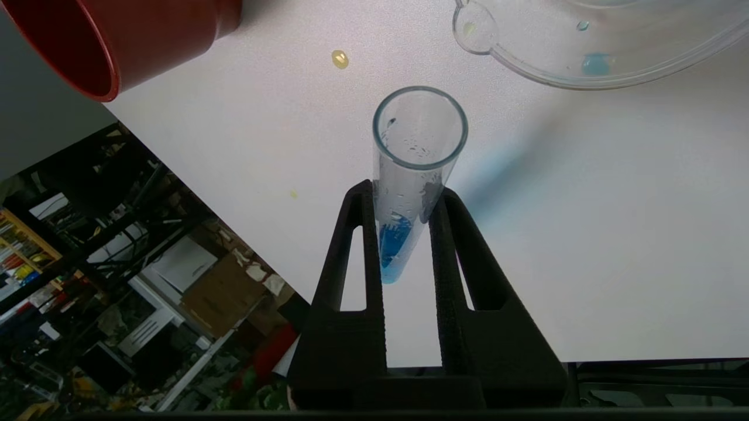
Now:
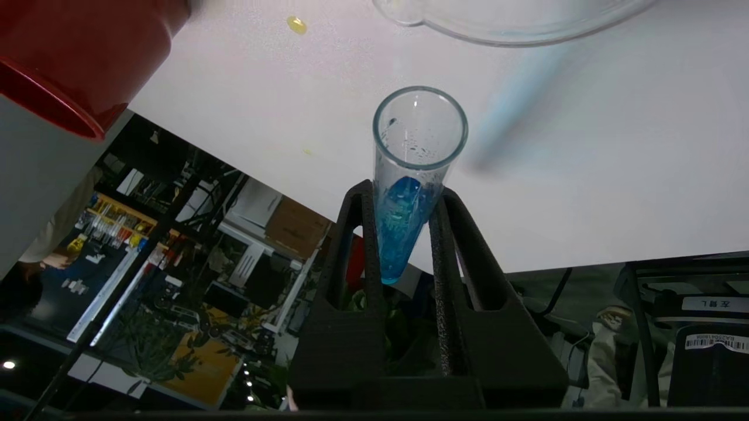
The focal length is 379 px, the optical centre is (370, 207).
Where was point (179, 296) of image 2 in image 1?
[45, 354]
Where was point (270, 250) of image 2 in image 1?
[180, 320]
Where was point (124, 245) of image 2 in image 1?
[5, 276]
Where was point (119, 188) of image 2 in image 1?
[33, 210]
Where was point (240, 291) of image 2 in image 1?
[127, 361]
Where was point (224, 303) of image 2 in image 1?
[101, 373]
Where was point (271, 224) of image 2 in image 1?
[191, 291]
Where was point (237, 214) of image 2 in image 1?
[157, 272]
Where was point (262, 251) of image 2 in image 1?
[170, 318]
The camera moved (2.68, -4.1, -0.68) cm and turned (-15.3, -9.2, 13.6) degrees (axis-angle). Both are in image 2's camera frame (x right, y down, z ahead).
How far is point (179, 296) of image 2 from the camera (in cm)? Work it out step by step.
Match in image 1: (45, 354)
Lens distortion: small
With the camera's turn undone = (45, 354) rotated by (15.3, 9.2, -13.6) degrees = (182, 290)
Disparity in y = 290 - 296 = -6 px, too small to triangulate
Depth ≈ 248.9 cm
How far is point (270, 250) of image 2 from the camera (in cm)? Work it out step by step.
Match in image 1: (180, 320)
Lens distortion: small
With the camera's turn undone = (180, 320) rotated by (15.3, 9.2, -13.6) degrees = (275, 243)
Disparity in y = 243 - 250 = -7 px, too small to triangulate
Depth ≈ 294.4 cm
